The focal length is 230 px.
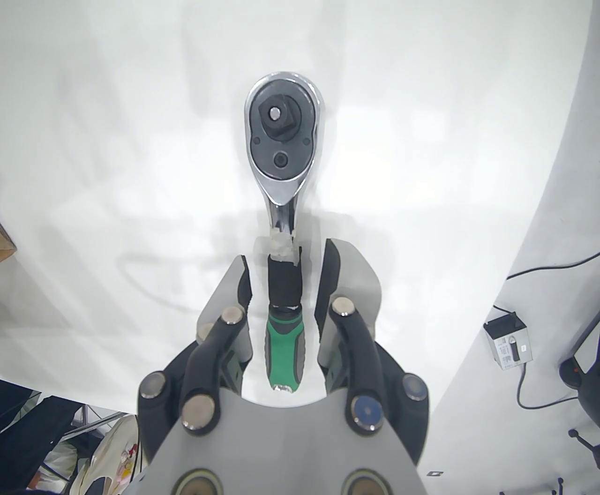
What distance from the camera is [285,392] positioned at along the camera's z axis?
20.9 centimetres

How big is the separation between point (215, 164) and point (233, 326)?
3.19 inches

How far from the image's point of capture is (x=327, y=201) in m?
0.12

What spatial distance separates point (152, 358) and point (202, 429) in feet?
0.64

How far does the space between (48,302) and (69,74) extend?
0.20 meters

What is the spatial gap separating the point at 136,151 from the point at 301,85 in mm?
92

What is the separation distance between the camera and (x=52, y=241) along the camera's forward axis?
0.15 metres

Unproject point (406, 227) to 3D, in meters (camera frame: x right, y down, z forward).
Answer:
(0.061, -0.010, 0.120)

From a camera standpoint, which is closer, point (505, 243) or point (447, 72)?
point (447, 72)

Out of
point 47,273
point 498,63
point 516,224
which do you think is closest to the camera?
point 498,63

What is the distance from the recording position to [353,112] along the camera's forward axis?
9.7cm

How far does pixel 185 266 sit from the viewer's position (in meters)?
0.15

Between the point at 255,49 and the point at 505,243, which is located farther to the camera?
the point at 505,243

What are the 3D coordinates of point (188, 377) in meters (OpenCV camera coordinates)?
(-0.031, 0.038, 0.065)

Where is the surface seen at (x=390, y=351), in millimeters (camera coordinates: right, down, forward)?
(72, 79, 168)

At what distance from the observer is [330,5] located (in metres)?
0.08

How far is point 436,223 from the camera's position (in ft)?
0.39

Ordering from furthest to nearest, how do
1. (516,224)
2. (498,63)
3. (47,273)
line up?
1. (47,273)
2. (516,224)
3. (498,63)

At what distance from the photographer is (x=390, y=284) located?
13.9cm

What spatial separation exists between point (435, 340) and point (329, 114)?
16.3 cm

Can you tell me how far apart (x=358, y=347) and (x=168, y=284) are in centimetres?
14.1

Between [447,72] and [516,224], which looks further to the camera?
[516,224]

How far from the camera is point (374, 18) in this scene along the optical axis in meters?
0.08
